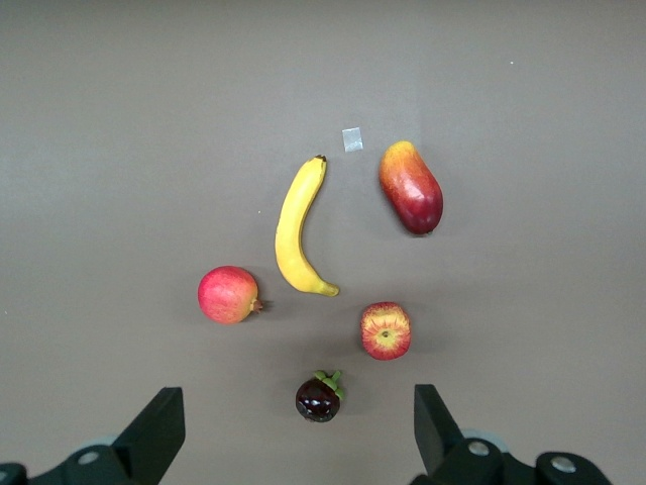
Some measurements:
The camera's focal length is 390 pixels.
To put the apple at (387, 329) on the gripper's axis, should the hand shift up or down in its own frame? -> Down
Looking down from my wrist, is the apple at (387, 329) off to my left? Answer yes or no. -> No
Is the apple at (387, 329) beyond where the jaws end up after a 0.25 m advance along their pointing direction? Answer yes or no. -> Yes
